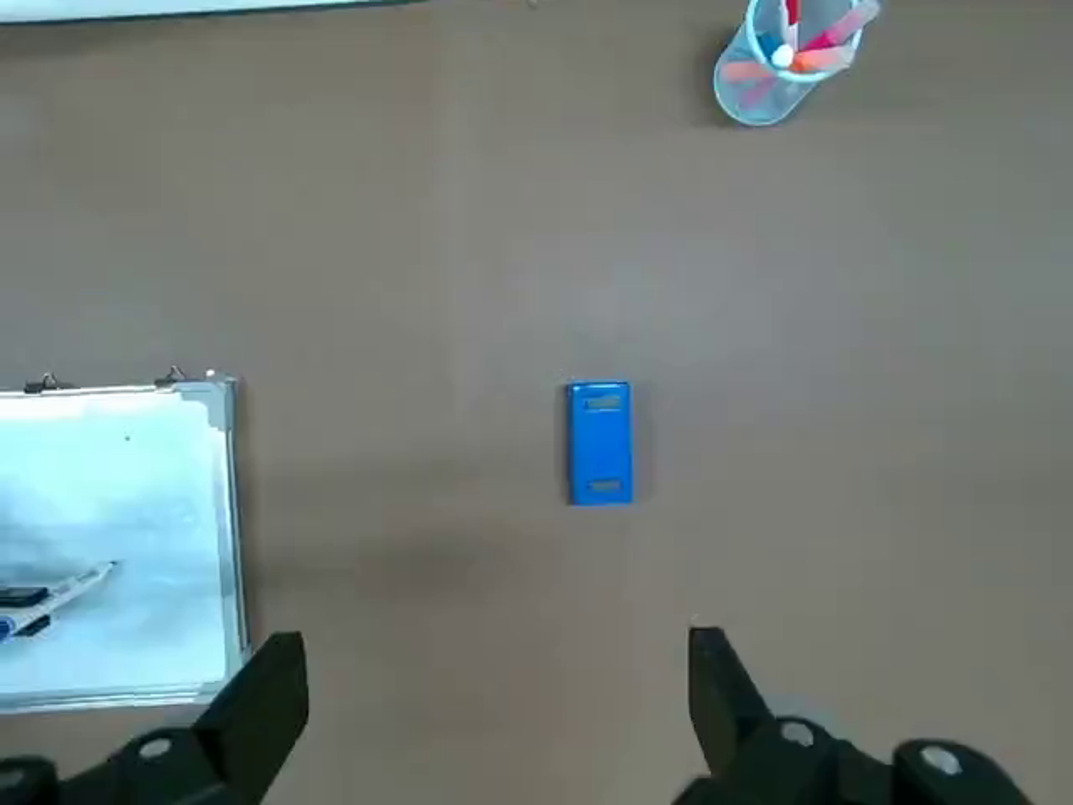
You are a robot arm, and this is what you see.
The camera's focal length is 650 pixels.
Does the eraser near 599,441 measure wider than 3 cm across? Yes
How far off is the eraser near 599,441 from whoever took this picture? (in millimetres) 568
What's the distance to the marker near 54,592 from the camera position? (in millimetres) 569
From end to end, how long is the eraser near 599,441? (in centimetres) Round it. 11
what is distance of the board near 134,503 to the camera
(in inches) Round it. 23
